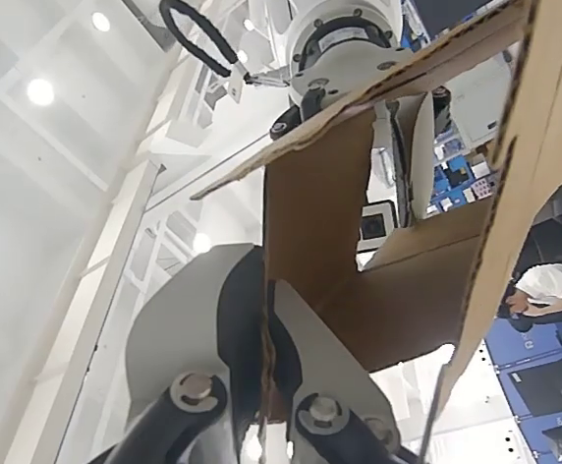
Question: What's the depth to the spot at pixel (0, 330)?
Answer: Roughly 5.67 m from the viewpoint.

Question: I need to know which of the spot at pixel (79, 372) and the spot at pixel (82, 114) is farther from the camera.
Answer: It's the spot at pixel (82, 114).

Question: How far back from the lens is the spot at pixel (96, 127)?
Answer: About 8.07 m from the camera.

Question: Depth ordering question: the spot at pixel (89, 88) in front of the spot at pixel (45, 169) relative to the camera?
Answer: no

Question: Where along the depth axis is the spot at pixel (86, 68), counting from the camera?
Answer: The camera is 8.27 m from the spot at pixel (86, 68).

